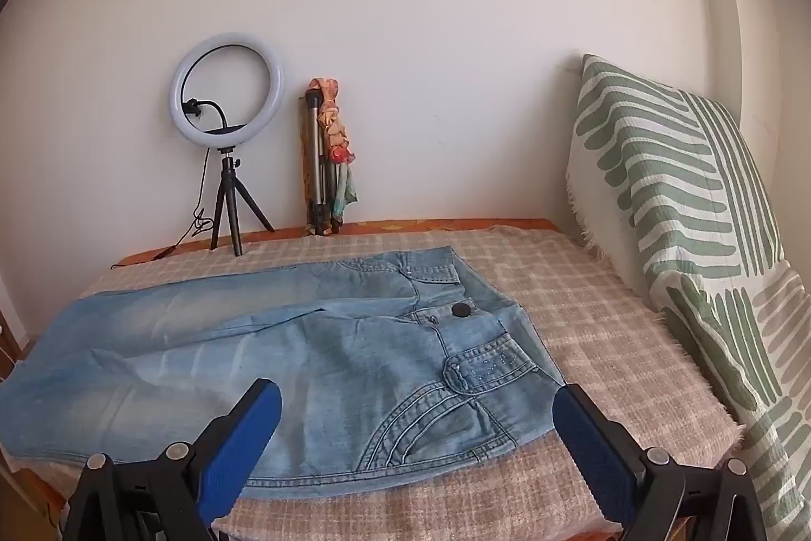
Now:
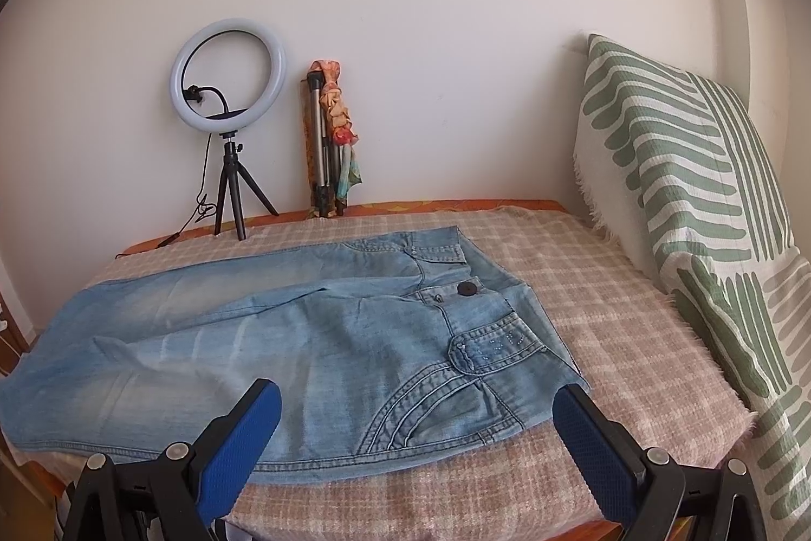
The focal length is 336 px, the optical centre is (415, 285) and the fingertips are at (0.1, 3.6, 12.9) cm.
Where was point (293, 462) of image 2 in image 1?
[294, 478]
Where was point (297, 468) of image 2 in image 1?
[298, 483]
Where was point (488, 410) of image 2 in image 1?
[482, 428]
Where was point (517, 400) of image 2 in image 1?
[510, 418]
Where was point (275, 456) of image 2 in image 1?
[277, 473]
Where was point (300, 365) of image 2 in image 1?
[299, 384]
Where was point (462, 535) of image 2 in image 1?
out of view
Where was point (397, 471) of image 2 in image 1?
[395, 487]
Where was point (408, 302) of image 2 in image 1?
[403, 323]
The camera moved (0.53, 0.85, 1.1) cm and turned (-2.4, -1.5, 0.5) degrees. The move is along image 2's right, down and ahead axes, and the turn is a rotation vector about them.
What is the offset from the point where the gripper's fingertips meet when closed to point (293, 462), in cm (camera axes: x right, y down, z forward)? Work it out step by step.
Match in image 1: (294, 478)
Lens distortion: too large to triangulate
Estimated depth: about 24.0 cm
Right of the camera: about -10.3 cm
Down from the camera: about 14.9 cm
From the fingertips = (right, down, depth) - fingertips = (-10.3, 14.9, 24.0) - (0.1, 3.6, 12.9) = (-10.4, 11.3, 11.1) cm
Would closing now pinch that exact spot? no
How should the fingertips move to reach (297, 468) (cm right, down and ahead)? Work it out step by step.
Match in image 1: (298, 483)
Lens distortion: too large to triangulate
Estimated depth: about 23.7 cm
Right of the camera: about -9.8 cm
Down from the camera: about 15.2 cm
From the fingertips = (right, down, depth) - fingertips = (-9.8, 15.2, 23.7) - (0.1, 3.6, 12.9) = (-9.9, 11.6, 10.8) cm
Would closing now pinch that exact spot? no
